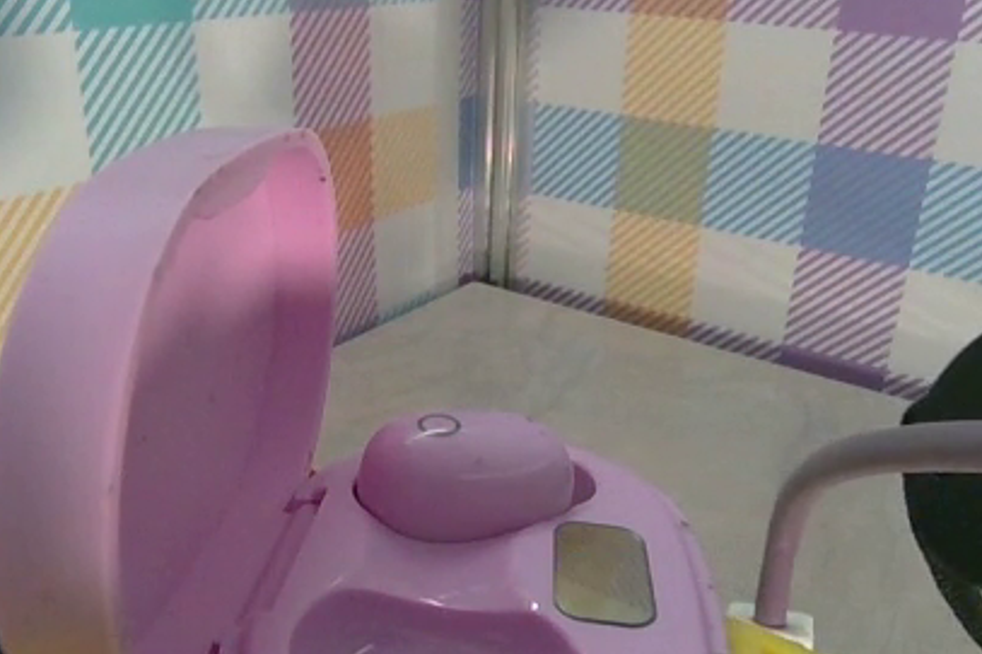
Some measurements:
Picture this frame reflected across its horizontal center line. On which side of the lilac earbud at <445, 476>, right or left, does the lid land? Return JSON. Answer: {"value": "left"}
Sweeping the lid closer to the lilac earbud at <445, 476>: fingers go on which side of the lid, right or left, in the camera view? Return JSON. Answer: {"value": "left"}
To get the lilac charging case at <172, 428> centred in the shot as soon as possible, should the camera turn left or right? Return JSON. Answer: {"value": "left"}
